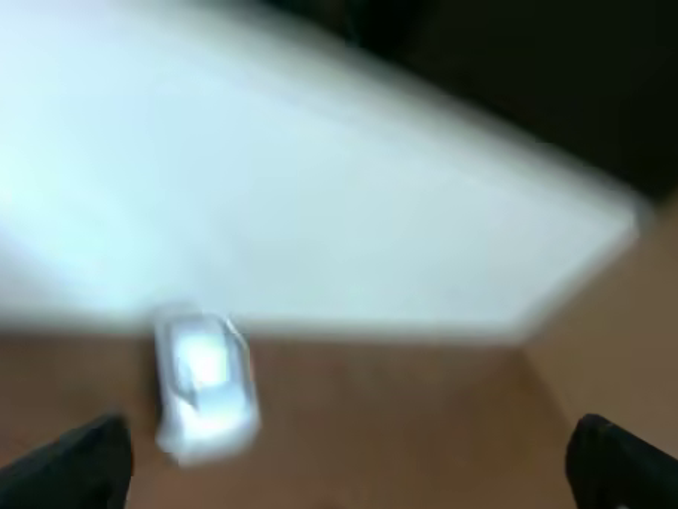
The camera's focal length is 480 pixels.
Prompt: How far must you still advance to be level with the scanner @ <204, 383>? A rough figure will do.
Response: 33 centimeters

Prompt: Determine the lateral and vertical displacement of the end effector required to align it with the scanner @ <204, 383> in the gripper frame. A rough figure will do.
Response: 15 centimeters left, then 26 centimeters down

